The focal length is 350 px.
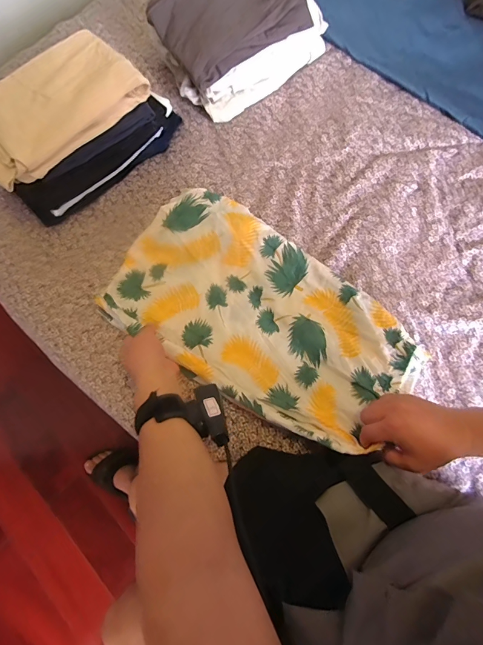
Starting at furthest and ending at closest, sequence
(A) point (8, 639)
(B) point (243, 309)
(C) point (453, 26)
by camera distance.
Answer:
(A) point (8, 639)
(C) point (453, 26)
(B) point (243, 309)

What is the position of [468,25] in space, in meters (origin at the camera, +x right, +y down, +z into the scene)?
(0.441, -0.575, 0.681)

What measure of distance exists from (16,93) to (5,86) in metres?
0.03

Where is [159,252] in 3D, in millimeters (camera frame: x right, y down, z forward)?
(-135, -115, 578)

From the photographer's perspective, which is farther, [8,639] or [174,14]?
[8,639]

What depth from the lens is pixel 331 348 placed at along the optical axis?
0.53m

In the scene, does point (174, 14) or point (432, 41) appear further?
point (432, 41)

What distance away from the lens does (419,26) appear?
694 mm

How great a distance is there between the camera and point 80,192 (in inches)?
23.58

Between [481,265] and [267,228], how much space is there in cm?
37.1

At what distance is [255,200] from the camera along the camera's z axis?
24.79 inches

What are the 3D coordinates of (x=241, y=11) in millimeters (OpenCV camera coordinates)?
(-1, -515, 583)

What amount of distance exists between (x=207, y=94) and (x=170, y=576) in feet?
2.36

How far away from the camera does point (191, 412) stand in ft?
1.33

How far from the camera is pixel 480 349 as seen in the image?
55.5 cm

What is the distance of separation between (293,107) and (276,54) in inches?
3.71

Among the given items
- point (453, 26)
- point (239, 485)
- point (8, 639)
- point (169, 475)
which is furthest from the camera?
point (8, 639)

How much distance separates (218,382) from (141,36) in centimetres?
74.4

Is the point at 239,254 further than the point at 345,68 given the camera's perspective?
No

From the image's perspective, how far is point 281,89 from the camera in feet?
2.28

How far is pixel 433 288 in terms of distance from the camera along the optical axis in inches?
23.04

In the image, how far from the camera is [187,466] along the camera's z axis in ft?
1.06

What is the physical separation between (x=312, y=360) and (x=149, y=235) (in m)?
0.34
